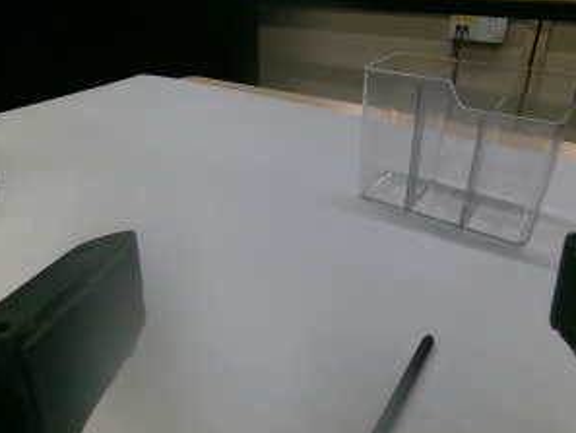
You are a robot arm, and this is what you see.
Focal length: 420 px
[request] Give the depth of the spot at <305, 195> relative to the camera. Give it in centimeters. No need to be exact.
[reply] roughly 34 centimeters
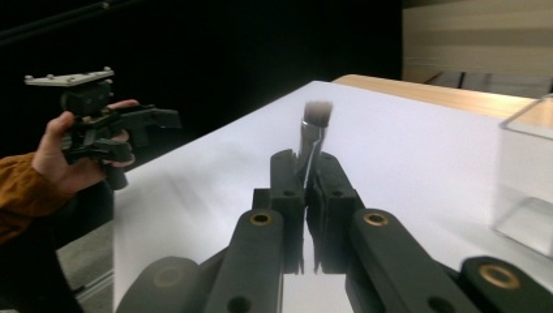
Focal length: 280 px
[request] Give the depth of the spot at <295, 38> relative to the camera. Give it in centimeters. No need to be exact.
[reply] roughly 128 centimeters
